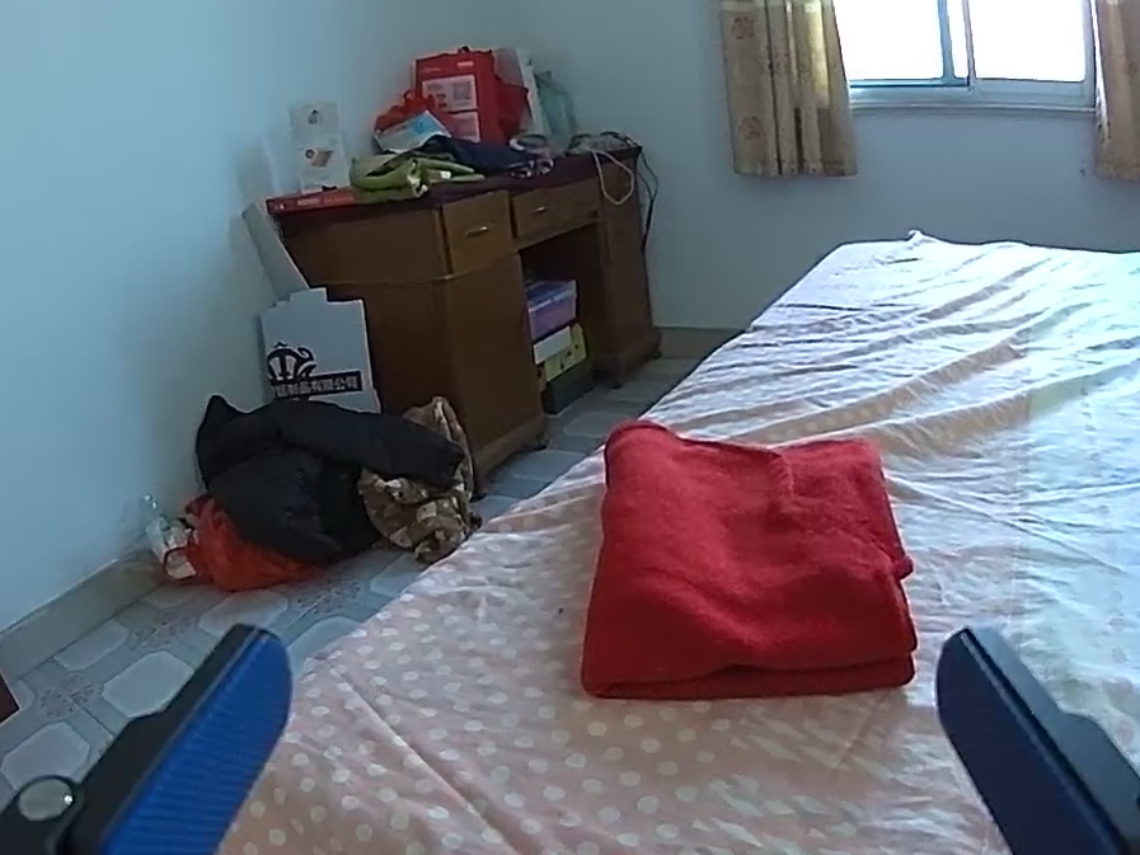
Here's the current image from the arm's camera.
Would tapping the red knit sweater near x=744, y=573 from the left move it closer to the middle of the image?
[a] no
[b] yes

a

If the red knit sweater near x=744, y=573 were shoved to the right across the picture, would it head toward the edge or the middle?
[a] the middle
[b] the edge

b

